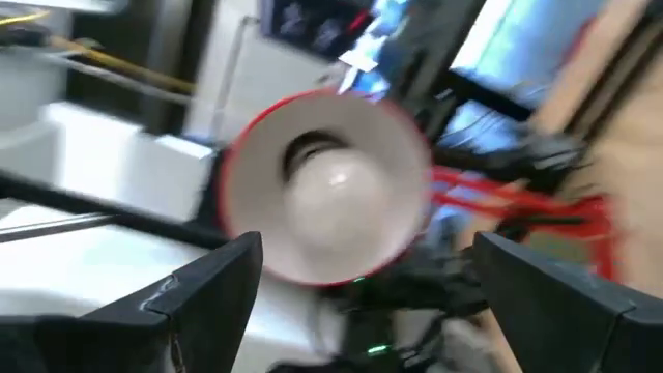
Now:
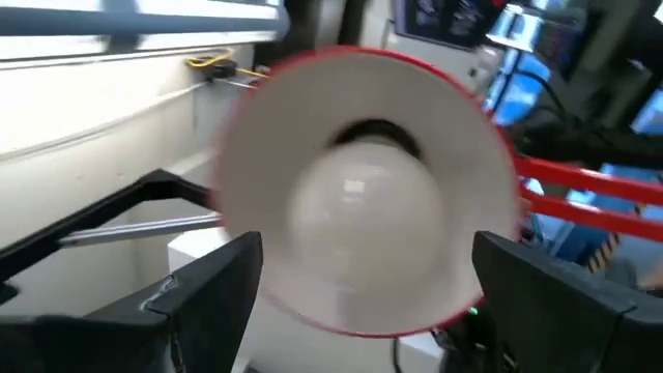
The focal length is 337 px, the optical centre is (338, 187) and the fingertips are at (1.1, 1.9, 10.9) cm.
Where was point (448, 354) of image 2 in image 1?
[351, 314]
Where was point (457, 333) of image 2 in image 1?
[356, 296]
